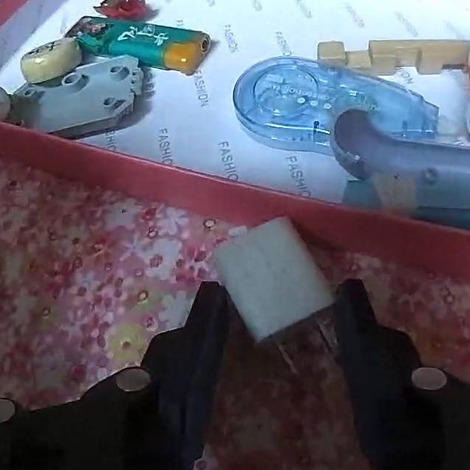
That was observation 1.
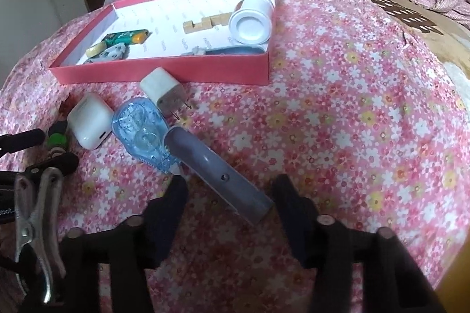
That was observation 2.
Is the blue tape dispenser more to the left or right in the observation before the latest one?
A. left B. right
B
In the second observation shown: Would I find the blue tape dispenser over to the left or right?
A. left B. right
A
